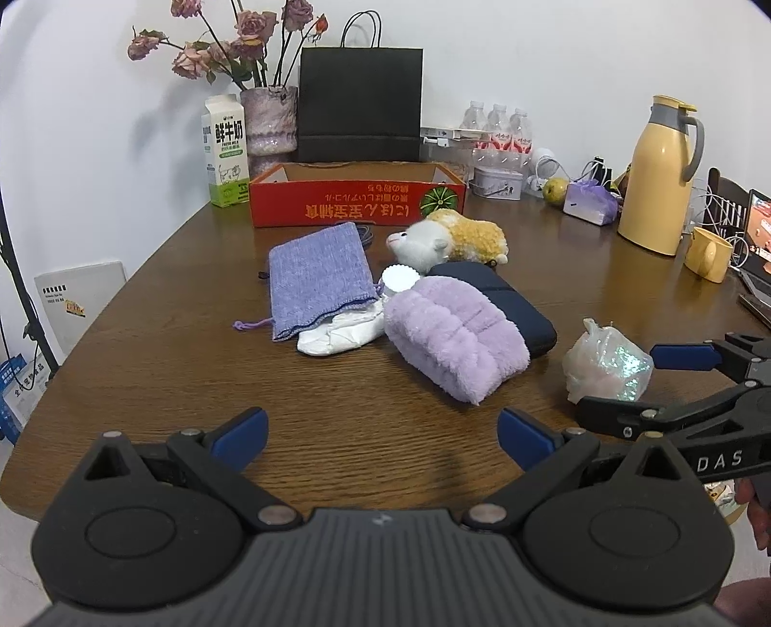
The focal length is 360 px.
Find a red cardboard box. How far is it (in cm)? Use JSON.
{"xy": [378, 192], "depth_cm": 49.1}
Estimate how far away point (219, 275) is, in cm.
37.6
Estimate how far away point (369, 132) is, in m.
0.66
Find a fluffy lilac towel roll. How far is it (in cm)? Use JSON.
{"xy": [443, 325], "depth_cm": 21.8}
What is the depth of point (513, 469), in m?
0.18
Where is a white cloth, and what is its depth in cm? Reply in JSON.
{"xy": [352, 329], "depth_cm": 26.9}
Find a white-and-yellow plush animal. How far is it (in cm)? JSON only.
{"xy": [448, 236], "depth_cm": 36.7}
